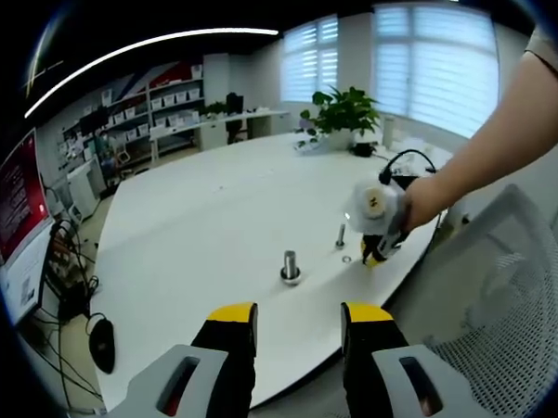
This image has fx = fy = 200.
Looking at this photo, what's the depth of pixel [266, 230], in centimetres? 46.2 centimetres
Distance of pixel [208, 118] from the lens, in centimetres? 307.2 centimetres
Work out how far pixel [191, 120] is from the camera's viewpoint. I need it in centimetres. 285.5 centimetres
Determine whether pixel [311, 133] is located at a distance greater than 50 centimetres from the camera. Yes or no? yes
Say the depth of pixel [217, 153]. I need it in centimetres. 106.5 centimetres
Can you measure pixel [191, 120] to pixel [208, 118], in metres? 0.329 metres
